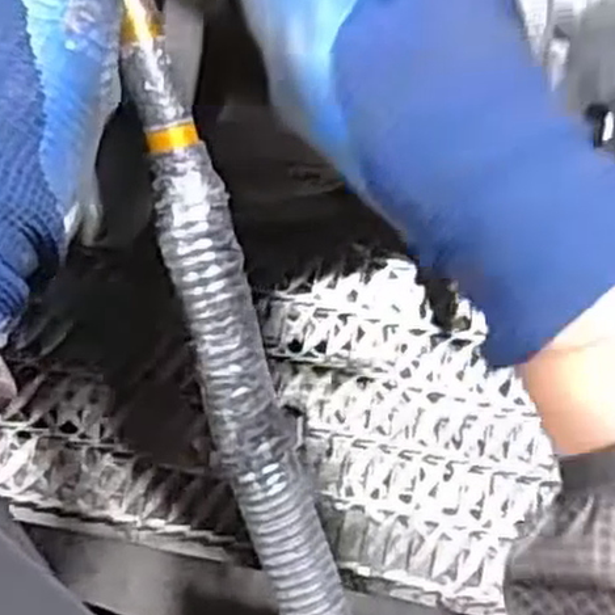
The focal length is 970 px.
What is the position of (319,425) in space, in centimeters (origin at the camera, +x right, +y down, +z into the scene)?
(0.5, 5.8, 49.2)

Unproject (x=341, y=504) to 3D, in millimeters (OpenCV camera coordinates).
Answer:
(16, 96, 489)

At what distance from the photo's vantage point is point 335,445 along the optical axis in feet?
1.61

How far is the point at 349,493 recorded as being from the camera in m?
0.49

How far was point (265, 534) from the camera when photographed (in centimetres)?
28.9

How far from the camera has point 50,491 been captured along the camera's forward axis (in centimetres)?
46.5

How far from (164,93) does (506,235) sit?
0.10 m

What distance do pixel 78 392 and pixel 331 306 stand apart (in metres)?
0.13

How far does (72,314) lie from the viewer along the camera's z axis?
0.48 m

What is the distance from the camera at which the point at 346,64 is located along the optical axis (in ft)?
0.75

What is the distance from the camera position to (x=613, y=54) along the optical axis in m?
0.36

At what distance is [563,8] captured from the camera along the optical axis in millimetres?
373

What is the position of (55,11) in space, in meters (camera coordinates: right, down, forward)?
(-0.058, -0.068, 0.215)

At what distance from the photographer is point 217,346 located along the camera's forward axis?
0.27 meters
